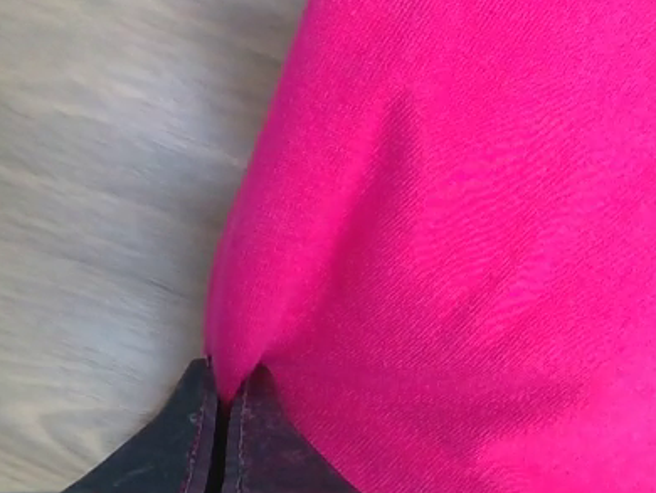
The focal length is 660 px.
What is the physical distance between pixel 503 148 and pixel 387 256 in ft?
0.10

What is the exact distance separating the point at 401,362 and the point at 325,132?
0.171 ft

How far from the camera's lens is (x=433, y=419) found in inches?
5.90

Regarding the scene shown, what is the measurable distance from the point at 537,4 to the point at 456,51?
1.7 cm

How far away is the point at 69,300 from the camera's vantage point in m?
0.15

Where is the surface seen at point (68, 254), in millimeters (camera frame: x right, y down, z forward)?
(-60, 2, 148)

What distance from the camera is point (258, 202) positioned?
135mm

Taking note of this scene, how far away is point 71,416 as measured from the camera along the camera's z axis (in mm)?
157

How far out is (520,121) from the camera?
14.0 cm

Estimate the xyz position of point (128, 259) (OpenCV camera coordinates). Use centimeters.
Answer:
(-4.6, 0.3, 14.9)

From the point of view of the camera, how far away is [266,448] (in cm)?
9.1

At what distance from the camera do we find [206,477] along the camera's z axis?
81 mm

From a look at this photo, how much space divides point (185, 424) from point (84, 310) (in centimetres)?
6.4

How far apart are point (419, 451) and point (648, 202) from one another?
0.237 ft

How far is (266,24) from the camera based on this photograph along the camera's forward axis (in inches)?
5.52

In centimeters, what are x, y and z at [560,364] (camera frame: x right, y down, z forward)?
(5.1, 2.6, 14.8)

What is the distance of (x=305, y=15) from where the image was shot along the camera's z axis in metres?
0.14

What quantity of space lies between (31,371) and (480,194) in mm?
112
